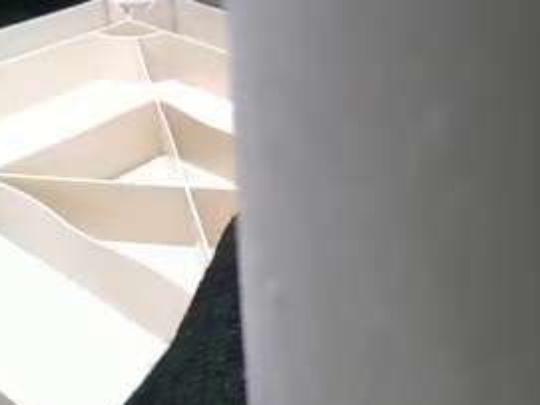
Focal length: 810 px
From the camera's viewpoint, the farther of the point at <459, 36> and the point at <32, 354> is the point at <32, 354>.
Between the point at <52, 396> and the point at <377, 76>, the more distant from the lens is the point at <52, 396>.
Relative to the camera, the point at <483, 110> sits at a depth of 5.1 centimetres.
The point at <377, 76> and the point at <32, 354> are 27.9 centimetres apart.
